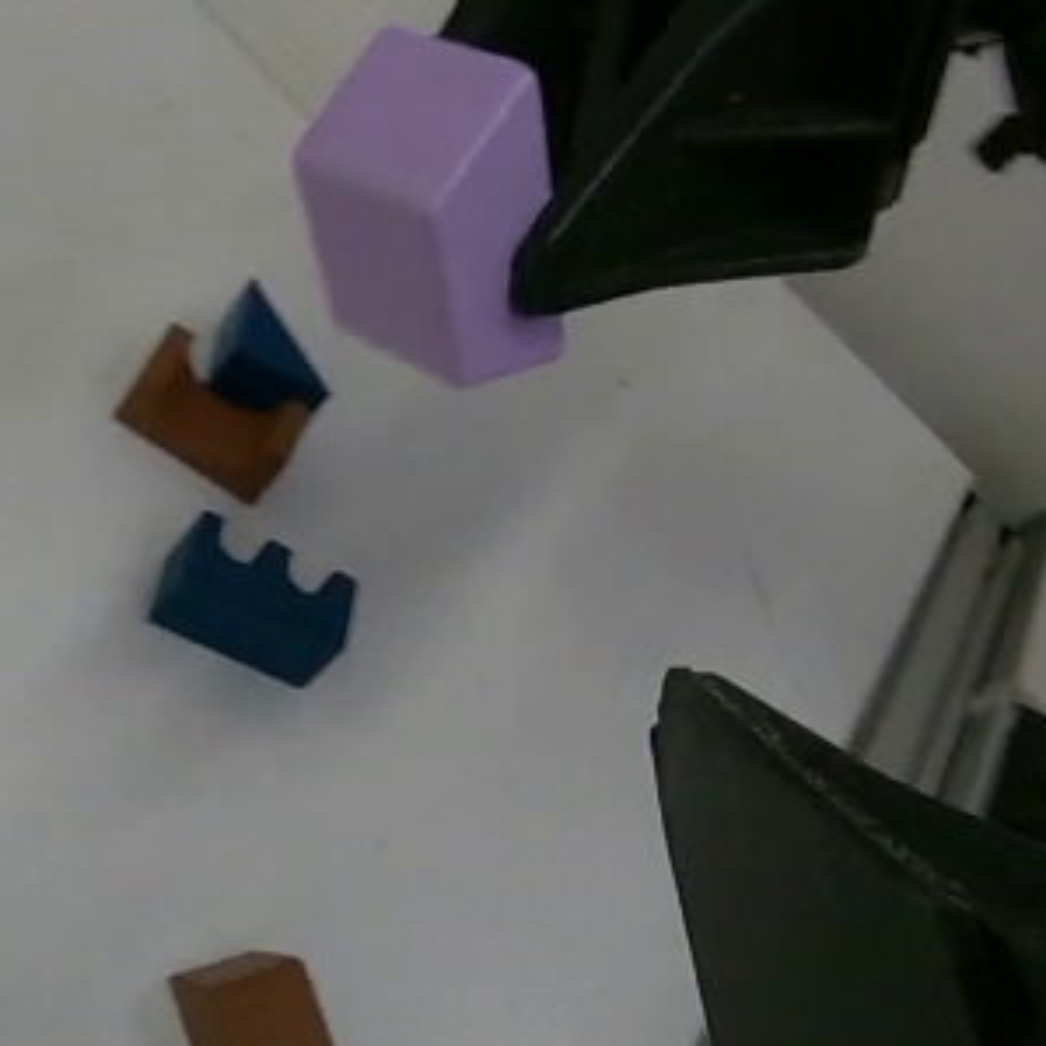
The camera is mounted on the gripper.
[request] Which side of the pale purple block seen at (x=428, y=204) is the notched blue block seen at (x=253, y=599) not on, left or right?
a: right
b: left
[reply] a
[request] Assuming they are the same real size, which would fill less of this camera's frame, the pale purple block seen at (x=428, y=204) or the notched blue block seen at (x=253, y=599)?
a: the pale purple block
b: the notched blue block
[reply] b
[request] If the photo were cut vertically halfway between the pale purple block seen at (x=428, y=204) and the notched blue block seen at (x=253, y=599), would the notched blue block seen at (x=253, y=599) be on the right or left piece?
a: right
b: left
[reply] b
